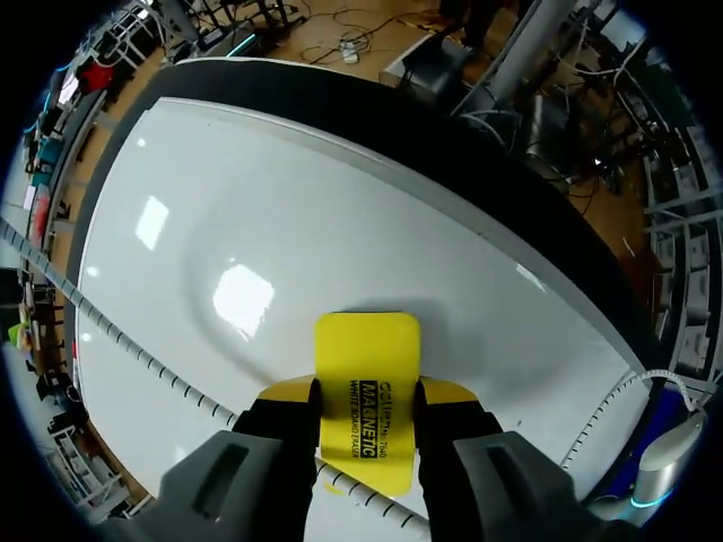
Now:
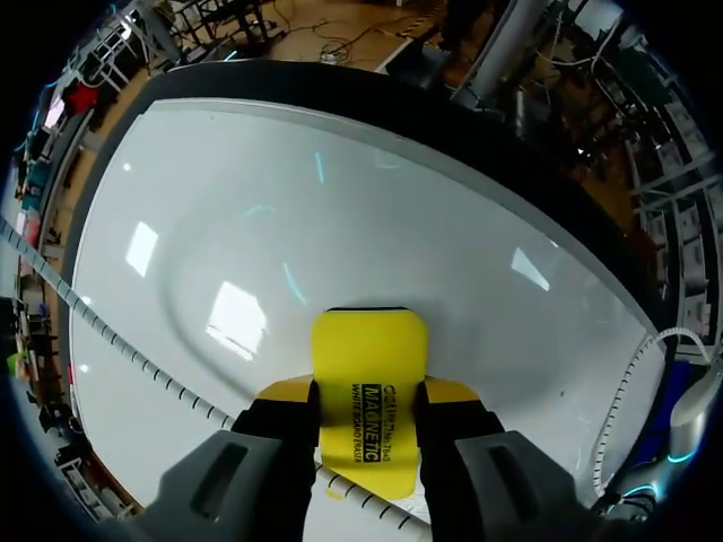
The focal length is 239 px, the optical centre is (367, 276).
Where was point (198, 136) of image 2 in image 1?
[204, 145]
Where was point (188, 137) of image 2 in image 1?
[194, 145]
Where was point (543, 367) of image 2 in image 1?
[514, 399]
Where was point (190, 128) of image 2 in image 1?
[197, 135]
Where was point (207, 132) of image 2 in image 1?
[213, 143]
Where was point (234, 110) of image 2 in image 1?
[239, 121]
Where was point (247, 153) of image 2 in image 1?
[250, 172]
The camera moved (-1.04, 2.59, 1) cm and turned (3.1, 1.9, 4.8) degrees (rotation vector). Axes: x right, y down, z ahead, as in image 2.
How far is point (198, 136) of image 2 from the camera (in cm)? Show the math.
Match in image 1: (204, 145)
Lens distortion: too large to triangulate
Depth: about 13.3 cm
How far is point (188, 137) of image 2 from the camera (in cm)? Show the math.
Match in image 1: (194, 145)
Lens distortion: too large to triangulate
Depth: about 13.3 cm
